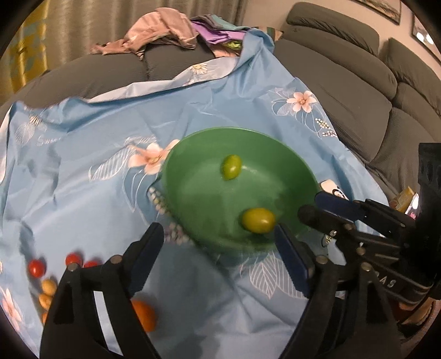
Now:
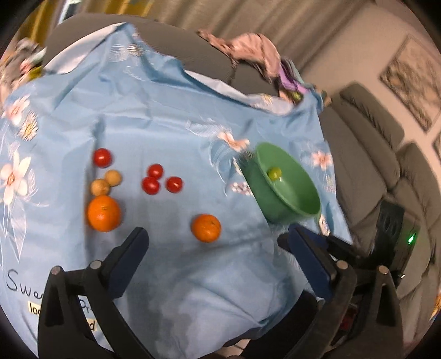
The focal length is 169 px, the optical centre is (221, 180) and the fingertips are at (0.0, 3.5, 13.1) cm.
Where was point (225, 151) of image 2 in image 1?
[138, 184]
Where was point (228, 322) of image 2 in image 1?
out of view
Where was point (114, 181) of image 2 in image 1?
[51, 291]
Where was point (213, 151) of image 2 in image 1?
[127, 191]
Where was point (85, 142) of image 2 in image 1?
[20, 262]
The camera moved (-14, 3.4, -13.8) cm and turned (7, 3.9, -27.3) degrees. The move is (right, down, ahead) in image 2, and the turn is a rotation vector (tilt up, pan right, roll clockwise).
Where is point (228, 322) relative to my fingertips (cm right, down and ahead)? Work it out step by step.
Match in image 1: out of view, so can't triangulate
Depth ~ 16.9 cm
Right of the camera ~ 1.0 cm
Down from the camera ~ 19.2 cm
Offset = (right, down, depth) - fingertips = (1.0, 19.2, 16.9) - (0.0, 3.5, 13.1) = (1.0, 15.7, 3.8) cm
Is that point where the fingertips would close? no
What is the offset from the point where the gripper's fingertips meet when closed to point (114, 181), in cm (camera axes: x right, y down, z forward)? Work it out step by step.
Match in image 1: (51, 291)
Lens distortion: too large to triangulate
Depth ~ 20.7 cm
Right of the camera ~ -15.2 cm
Down from the camera ~ 0.1 cm
Offset = (right, down, depth) - fingertips = (-15.2, 0.1, 20.7) - (0.0, 3.5, 13.1) = (-15.2, -3.4, 7.6) cm
Is that point where the fingertips would close? no
